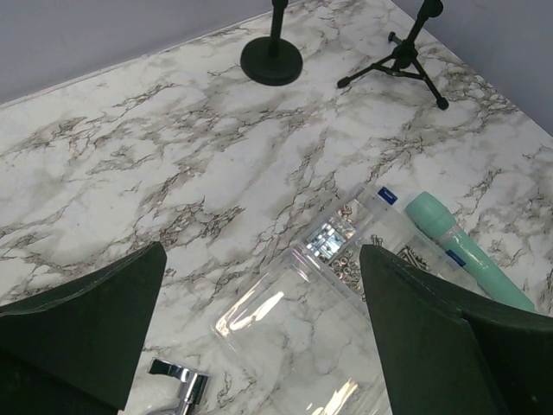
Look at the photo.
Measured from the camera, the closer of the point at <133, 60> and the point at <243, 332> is the point at <243, 332>.
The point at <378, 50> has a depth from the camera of 655mm.
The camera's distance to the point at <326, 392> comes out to 382mm.
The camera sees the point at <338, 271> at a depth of 441mm.
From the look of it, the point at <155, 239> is 434mm from the camera.
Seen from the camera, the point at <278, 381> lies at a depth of 380mm.
